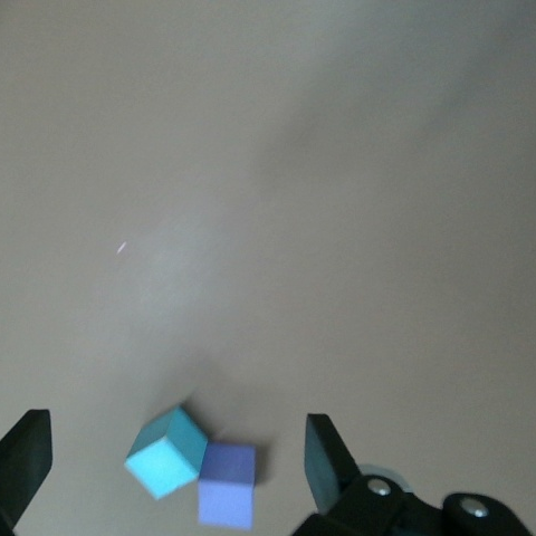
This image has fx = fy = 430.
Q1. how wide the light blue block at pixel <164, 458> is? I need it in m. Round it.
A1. Roughly 0.09 m.

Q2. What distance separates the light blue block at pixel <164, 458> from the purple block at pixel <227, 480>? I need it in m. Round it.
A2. I get 0.07 m.

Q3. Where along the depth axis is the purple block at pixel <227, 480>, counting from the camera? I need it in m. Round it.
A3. The purple block at pixel <227, 480> sits about 0.46 m away.

